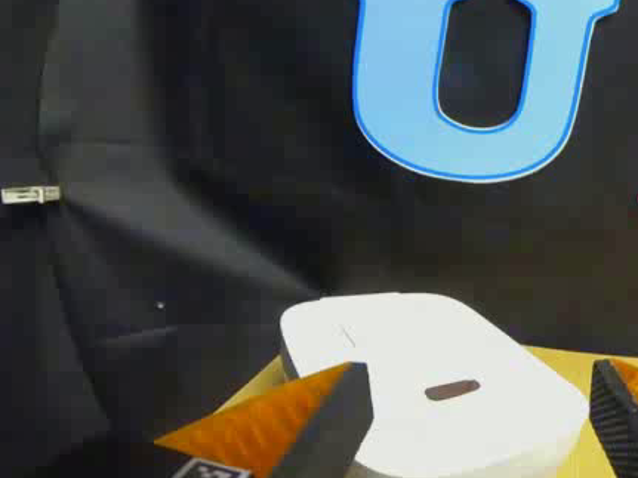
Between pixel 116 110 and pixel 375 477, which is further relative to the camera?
pixel 116 110

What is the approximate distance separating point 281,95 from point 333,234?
0.774 feet

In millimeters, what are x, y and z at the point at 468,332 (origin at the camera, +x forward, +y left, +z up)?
(466, -147, -113)

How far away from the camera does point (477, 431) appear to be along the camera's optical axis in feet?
1.07

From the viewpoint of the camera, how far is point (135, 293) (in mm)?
792

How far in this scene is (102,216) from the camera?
0.74 m

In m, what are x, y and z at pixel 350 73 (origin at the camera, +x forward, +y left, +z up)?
(0.566, -0.031, 0.234)

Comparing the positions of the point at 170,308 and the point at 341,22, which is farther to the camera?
the point at 170,308

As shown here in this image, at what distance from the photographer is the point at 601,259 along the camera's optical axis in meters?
0.56

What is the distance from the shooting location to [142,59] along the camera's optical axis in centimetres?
66.3

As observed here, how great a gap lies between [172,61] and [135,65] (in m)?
0.07

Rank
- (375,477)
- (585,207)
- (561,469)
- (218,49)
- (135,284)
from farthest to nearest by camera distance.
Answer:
(135,284)
(218,49)
(585,207)
(561,469)
(375,477)

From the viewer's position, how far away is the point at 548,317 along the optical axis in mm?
645

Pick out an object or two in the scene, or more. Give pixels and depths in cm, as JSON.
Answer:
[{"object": "small dark oval button", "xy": [452, 389], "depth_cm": 37.7}]

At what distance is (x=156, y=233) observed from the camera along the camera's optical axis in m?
0.77

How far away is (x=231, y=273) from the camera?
0.82 metres

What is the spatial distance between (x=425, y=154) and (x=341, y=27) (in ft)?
0.70

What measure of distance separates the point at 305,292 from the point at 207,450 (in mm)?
696
